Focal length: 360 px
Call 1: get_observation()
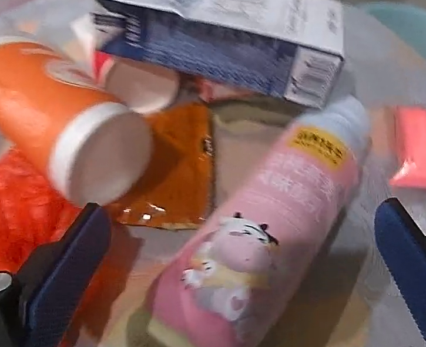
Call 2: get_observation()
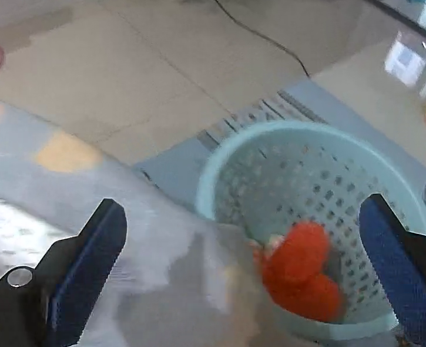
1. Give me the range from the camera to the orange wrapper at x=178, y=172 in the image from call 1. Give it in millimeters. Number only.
201
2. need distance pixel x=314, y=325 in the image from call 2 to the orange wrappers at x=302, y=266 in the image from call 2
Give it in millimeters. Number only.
176
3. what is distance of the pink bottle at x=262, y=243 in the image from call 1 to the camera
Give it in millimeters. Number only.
134
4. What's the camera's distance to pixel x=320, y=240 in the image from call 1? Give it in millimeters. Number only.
145
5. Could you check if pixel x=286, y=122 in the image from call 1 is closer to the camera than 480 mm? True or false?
true
